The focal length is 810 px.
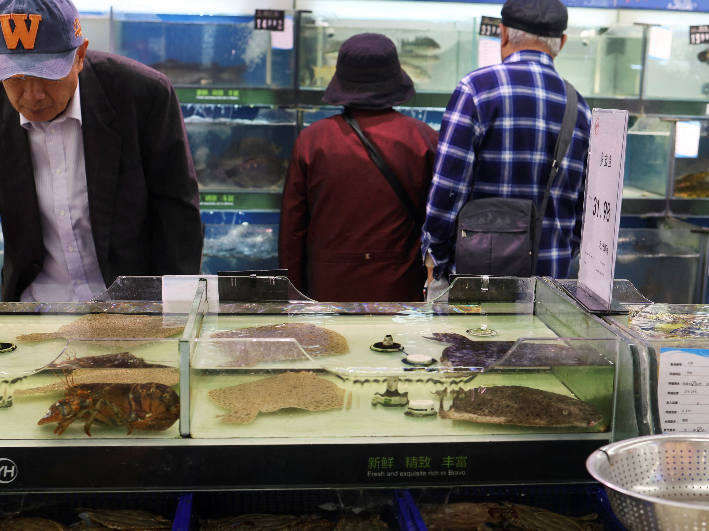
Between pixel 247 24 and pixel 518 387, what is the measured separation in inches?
140

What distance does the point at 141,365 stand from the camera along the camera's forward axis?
5.02 feet

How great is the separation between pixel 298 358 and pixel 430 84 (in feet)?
11.5

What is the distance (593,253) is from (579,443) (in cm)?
45

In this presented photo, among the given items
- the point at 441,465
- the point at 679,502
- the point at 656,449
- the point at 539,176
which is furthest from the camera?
the point at 539,176

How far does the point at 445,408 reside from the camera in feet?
5.23

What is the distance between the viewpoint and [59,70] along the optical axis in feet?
7.00

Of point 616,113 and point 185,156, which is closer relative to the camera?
point 616,113

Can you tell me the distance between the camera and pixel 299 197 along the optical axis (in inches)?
133

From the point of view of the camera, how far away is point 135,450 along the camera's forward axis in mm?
1489

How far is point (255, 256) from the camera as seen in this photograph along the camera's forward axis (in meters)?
4.73

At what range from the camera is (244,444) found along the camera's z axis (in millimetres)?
1494

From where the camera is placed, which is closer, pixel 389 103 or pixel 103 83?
pixel 103 83

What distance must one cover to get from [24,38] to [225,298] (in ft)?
2.72

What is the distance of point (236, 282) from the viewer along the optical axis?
2128mm

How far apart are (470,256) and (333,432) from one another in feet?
4.72

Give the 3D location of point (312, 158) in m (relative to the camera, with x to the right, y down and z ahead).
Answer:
(-0.17, -0.43, 3.26)

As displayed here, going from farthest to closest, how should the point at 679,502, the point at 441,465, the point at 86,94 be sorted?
the point at 86,94
the point at 441,465
the point at 679,502

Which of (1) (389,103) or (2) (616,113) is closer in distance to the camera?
(2) (616,113)

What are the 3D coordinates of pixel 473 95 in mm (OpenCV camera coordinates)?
(427, -607, 2886)

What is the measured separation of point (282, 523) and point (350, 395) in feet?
0.99

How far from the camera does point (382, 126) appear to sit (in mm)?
3212

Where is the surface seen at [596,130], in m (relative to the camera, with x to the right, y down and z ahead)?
(0.53, -0.29, 1.74)
